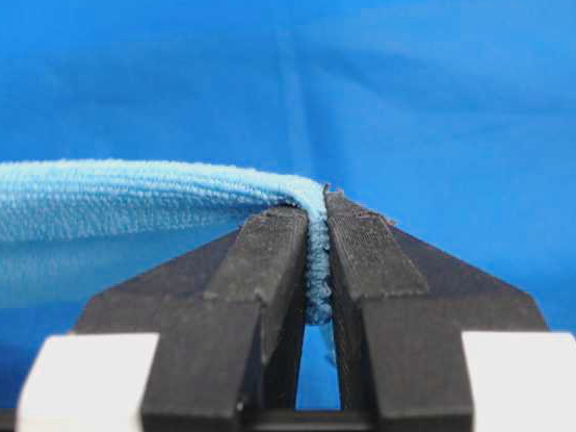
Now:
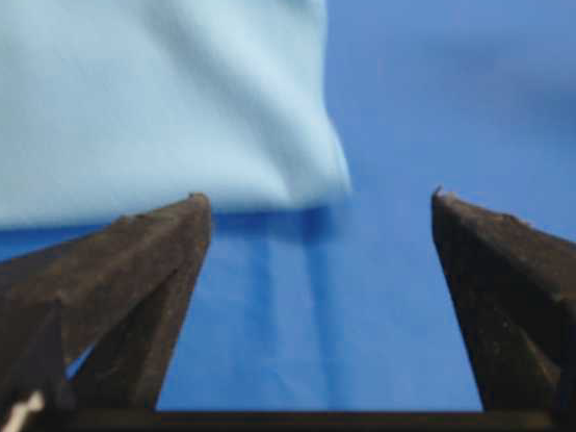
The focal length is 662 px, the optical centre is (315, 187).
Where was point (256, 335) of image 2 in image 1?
out of view
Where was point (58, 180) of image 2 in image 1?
out of view
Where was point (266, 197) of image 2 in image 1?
out of view
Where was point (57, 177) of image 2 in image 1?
out of view
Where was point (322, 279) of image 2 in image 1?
out of view
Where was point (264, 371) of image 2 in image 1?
out of view
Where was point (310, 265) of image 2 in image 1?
out of view
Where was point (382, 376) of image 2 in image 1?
out of view
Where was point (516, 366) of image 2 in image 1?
on the gripper
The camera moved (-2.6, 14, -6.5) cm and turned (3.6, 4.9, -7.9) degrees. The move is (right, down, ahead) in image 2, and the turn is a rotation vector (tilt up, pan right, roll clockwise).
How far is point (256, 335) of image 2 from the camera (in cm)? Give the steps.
Match in image 1: out of view, so can't triangulate
Estimated depth ≈ 32.7 cm
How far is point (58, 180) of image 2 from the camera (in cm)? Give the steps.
Match in image 1: out of view, so can't triangulate
Estimated depth ≈ 32.5 cm
